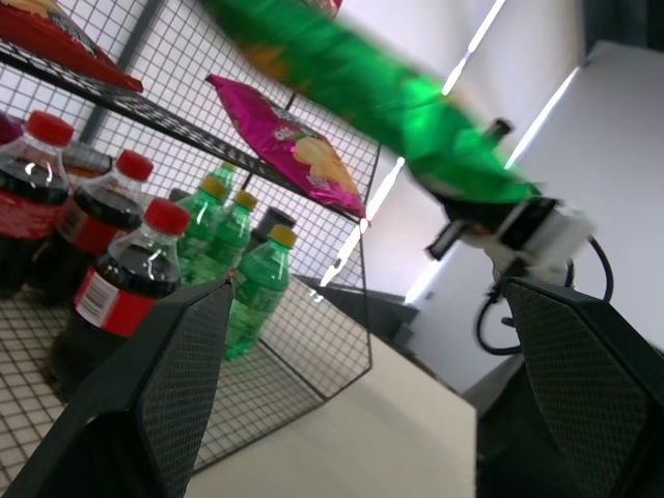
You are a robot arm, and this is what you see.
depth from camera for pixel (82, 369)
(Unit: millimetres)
274 mm
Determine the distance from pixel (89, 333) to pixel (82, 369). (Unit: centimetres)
2.8 cm
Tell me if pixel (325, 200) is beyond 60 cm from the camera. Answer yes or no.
no
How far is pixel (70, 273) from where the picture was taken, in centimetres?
34.5 cm
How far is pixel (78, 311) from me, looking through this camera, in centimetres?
26.9 cm
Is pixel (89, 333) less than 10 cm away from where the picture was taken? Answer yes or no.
no
